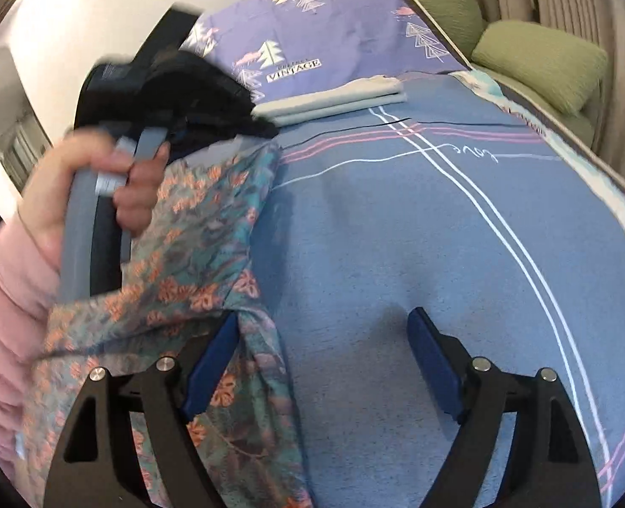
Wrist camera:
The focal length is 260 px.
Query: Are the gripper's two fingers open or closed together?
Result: The gripper's fingers are open, with a wide gap between them.
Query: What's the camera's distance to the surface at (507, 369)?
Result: ~3.3 in
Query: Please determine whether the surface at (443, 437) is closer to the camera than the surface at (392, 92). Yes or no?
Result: Yes
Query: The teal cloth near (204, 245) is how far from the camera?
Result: ~6.6 in
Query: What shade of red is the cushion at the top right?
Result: It's not red; it's green.
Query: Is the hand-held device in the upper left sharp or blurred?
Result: The hand-held device looks blurred.
